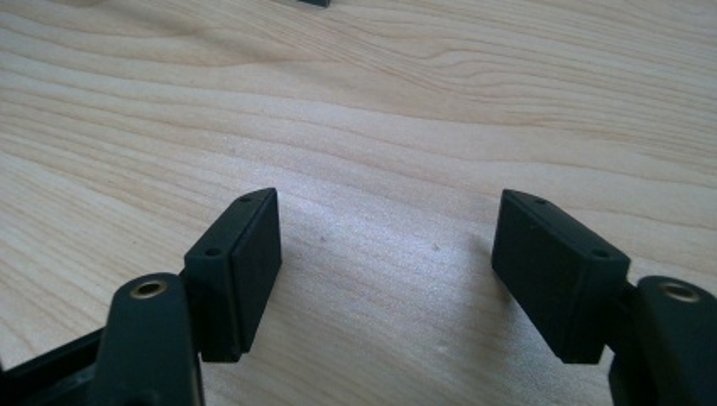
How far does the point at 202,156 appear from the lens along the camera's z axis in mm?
124

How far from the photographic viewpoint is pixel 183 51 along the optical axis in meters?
0.149

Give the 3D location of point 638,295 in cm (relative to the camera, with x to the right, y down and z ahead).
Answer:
(4.6, 1.5, 6.0)

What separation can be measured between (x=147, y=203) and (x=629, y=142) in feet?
0.543

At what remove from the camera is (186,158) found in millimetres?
124

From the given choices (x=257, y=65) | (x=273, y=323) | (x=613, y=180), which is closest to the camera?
(x=273, y=323)

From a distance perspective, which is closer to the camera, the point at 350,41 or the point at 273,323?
the point at 273,323

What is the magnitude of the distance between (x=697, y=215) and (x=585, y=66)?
0.069 metres

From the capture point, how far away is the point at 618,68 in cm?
14.8

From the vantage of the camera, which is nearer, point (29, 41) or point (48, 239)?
point (48, 239)

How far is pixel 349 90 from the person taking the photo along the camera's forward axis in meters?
0.139

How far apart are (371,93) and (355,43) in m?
0.029

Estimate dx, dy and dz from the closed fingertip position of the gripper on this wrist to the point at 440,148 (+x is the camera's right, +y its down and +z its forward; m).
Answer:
(0.020, -0.025, 0.015)

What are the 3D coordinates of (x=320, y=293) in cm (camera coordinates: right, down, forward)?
(-1.0, 2.6, 10.3)

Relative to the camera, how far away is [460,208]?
11.7cm

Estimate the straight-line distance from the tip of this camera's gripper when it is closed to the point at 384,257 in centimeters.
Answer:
1.1

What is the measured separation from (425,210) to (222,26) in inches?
4.65

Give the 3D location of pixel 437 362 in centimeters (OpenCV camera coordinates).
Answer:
(2.1, 4.2, 9.5)

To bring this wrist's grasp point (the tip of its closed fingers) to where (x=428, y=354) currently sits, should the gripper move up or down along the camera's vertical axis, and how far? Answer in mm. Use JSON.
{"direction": "down", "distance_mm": 33}

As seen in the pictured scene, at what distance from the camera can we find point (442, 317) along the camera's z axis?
10.1 centimetres

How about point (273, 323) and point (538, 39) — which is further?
point (538, 39)

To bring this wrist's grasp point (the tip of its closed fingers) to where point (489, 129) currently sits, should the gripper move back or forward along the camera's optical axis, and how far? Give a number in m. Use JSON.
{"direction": "forward", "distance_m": 0.019}

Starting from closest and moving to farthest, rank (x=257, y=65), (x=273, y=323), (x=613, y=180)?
1. (x=273, y=323)
2. (x=613, y=180)
3. (x=257, y=65)

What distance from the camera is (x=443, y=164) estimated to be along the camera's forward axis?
0.408ft

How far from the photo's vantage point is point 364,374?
93mm

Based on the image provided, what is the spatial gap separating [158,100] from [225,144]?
35 millimetres

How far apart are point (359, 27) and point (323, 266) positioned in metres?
0.106
